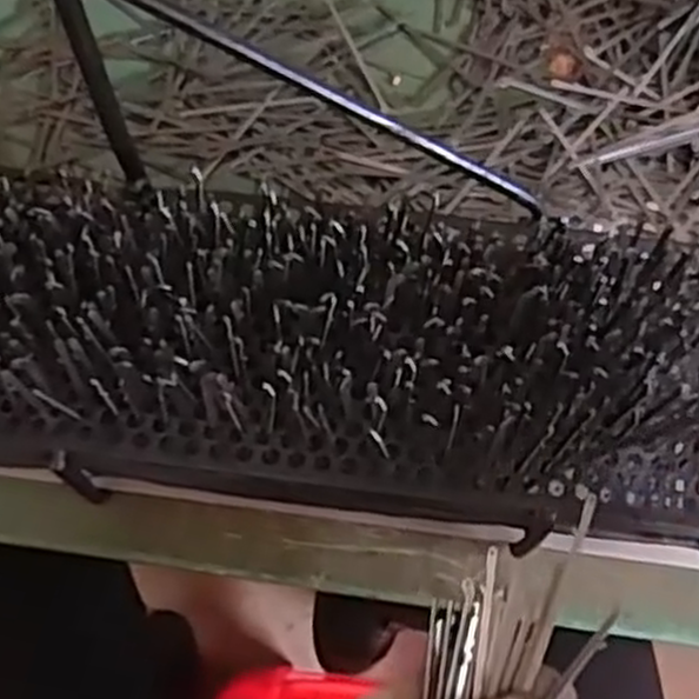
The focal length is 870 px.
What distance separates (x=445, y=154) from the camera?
39.9cm

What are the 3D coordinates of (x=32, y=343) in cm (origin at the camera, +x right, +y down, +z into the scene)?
(-13.9, -0.5, 39.9)

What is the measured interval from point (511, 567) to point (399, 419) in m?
0.11

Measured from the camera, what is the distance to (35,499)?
494mm

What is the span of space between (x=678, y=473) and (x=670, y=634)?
0.10 m

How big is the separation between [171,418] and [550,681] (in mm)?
198

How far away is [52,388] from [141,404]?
0.04 meters

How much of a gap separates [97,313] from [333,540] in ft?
0.57

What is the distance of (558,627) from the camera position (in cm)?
35.2

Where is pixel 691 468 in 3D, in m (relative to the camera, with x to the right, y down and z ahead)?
(0.158, 0.054, 0.399)

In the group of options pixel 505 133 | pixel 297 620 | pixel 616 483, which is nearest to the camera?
pixel 616 483

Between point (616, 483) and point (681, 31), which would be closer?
point (616, 483)

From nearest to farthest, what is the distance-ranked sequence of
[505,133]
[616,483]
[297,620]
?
[616,483], [505,133], [297,620]

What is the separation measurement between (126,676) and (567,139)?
0.53 m

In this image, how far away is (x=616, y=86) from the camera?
1.800 feet

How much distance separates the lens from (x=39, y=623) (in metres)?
0.66

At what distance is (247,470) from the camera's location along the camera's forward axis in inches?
16.19

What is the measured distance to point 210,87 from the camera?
0.57 m

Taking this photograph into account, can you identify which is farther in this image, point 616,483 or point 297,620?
point 297,620

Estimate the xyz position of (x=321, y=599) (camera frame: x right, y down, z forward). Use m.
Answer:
(-0.027, 0.263, 0.974)

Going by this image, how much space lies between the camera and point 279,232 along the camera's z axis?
396mm

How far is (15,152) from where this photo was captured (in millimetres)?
567
